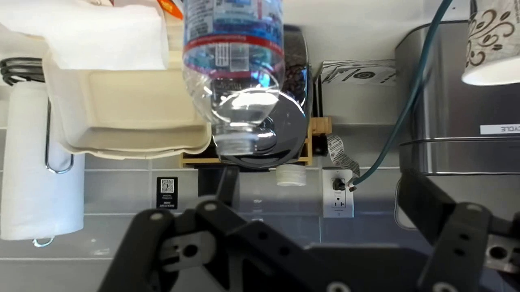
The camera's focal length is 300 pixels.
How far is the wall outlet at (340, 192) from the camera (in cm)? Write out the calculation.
Physical size ≈ 6.8 cm
Endpoints: (322, 194), (353, 192)
Apparent size = √((353 - 322)² + (194 - 192)²) = 31 px
Depth = focal length · physical size / apparent size = 300 · 6.8 / 31 = 65.8 cm
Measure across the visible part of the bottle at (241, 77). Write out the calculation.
Physical size ≈ 5.9 cm
Endpoints: (184, 77), (283, 77)
Apparent size = 283 - 184 = 99 px
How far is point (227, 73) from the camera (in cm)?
16.2
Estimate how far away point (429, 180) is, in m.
0.139
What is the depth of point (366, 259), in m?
0.091
